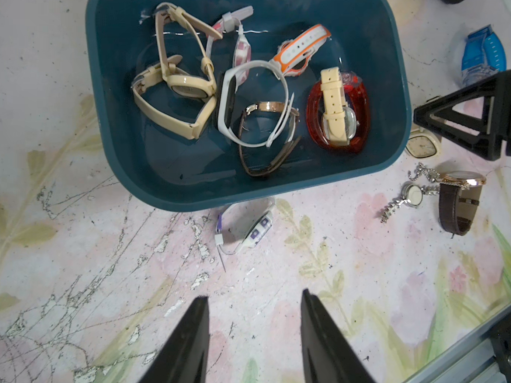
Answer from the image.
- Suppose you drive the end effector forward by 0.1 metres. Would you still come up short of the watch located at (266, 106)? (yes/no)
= Yes
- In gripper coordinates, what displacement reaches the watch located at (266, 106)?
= Right by 0.010 metres, up by 0.038 metres and forward by 0.149 metres
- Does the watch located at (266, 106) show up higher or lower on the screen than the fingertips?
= Higher
